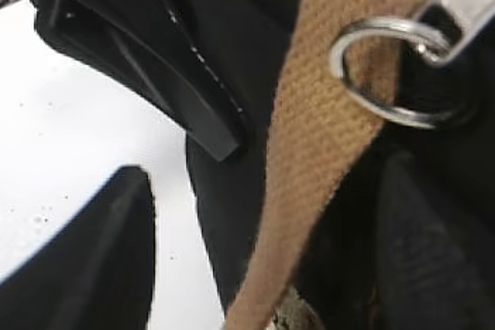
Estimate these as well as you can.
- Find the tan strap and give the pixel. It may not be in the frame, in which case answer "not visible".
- (313, 117)
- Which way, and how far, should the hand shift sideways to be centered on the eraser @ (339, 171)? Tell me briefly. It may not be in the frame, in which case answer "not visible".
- not visible
